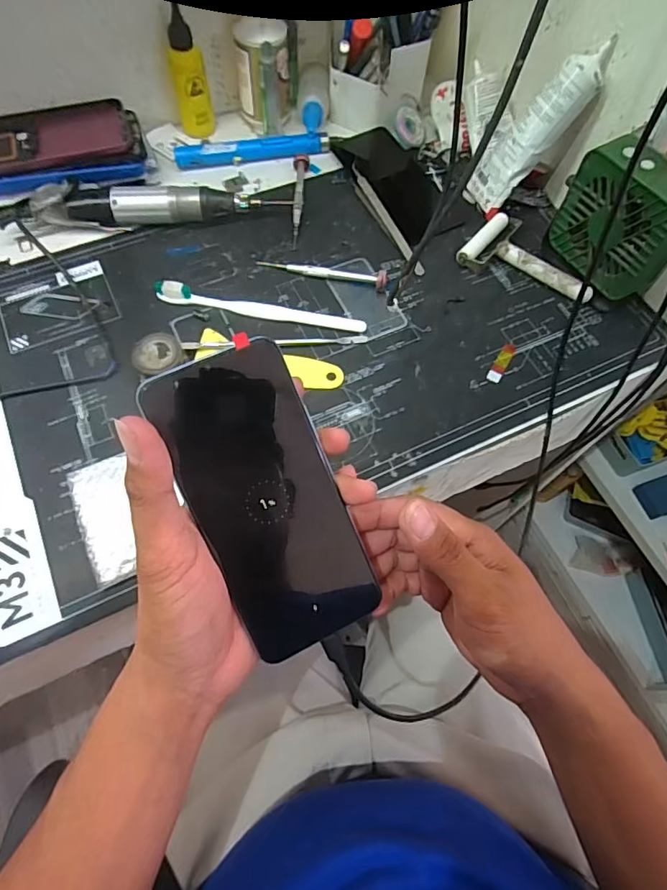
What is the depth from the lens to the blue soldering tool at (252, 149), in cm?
52.9
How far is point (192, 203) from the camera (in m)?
0.463
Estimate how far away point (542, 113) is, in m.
0.440
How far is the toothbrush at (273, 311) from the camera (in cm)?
43.9
